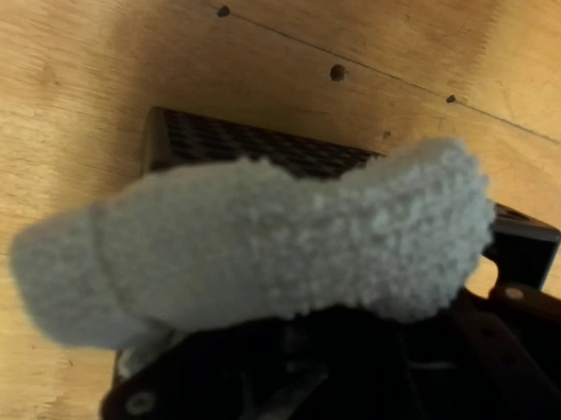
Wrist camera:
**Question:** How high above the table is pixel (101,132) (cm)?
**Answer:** Its height is 0.0 cm.

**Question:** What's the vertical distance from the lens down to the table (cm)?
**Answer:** It's 24.7 cm up.

